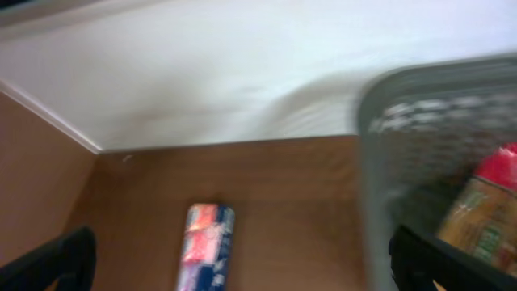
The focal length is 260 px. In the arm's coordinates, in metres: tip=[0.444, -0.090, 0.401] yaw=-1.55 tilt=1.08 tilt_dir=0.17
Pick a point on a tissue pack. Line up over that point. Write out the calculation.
Tissue pack: at (205, 248)
Where the gripper would land: below the image
Offset right in the image: about -0.197 m
Offset up in the image: about 0.090 m
Image right, in the arm's axes = (cos(yaw), sin(yaw)) = (cos(-1.55), sin(-1.55)) = (0.021, -1.000)
Image up, in the arm's axes = (-sin(yaw), cos(yaw)) = (1.000, 0.021)
Move = offset right * image right + offset up * image up = -0.197 * (0.021, -1.000) + 0.090 * (1.000, 0.021) = (0.086, 0.199) m
Target = tip + move = (0.444, -0.090) + (0.086, 0.199) = (0.530, 0.109) m
Distance to move = sqrt(0.086^2 + 0.199^2) = 0.217 m
Lined up already (within 0.02 m)? 0.217 >= 0.02, so no
